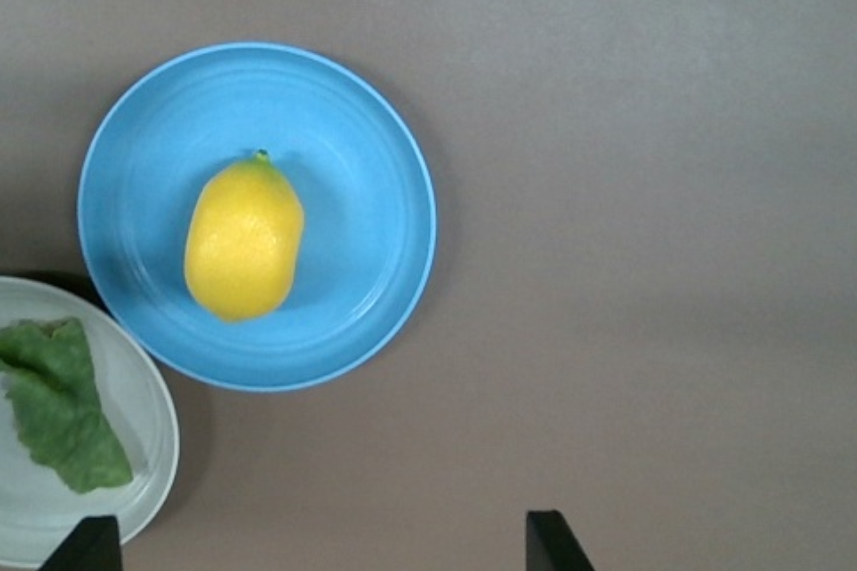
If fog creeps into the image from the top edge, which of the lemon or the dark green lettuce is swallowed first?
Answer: the lemon
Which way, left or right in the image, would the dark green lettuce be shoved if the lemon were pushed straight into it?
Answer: left
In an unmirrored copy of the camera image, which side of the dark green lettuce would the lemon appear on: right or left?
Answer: right
